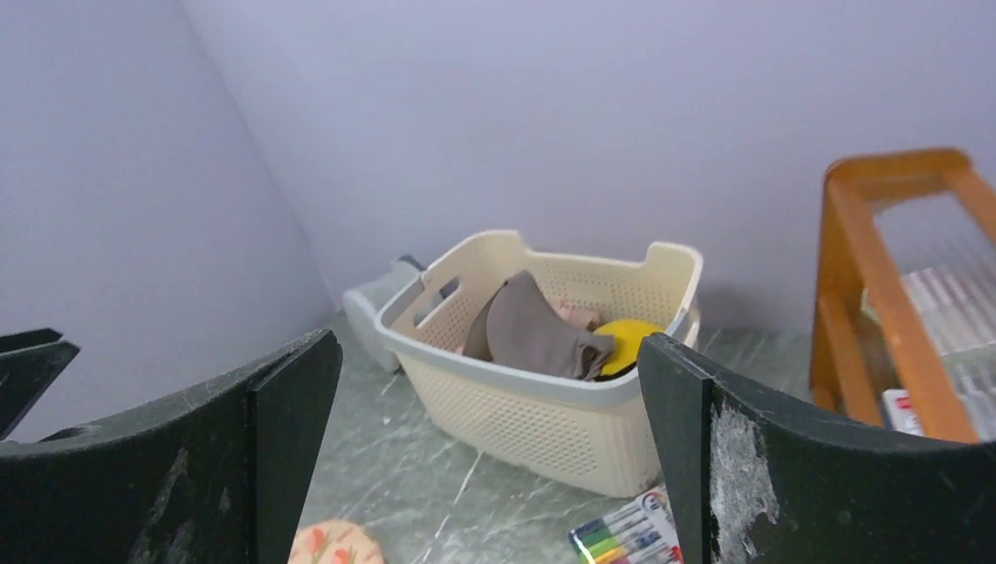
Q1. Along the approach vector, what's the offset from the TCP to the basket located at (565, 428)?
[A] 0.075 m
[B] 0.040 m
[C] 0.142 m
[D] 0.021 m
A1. [C]

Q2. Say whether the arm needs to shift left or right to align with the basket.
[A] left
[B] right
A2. [B]

